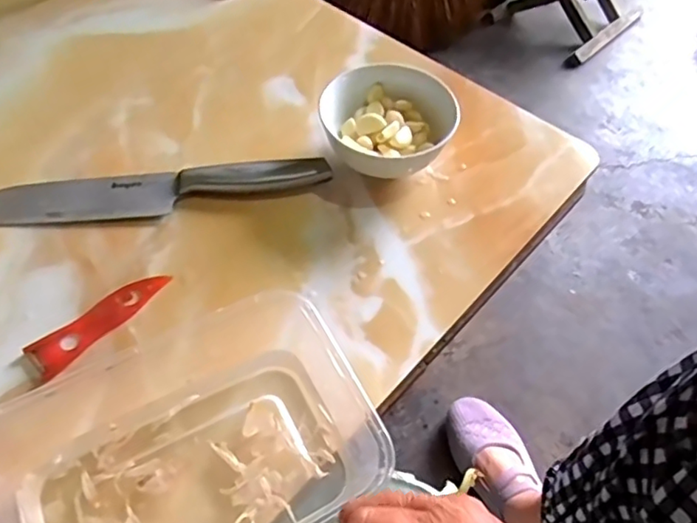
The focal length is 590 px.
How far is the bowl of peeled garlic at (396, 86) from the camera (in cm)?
50.8
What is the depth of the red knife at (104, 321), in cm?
42.4
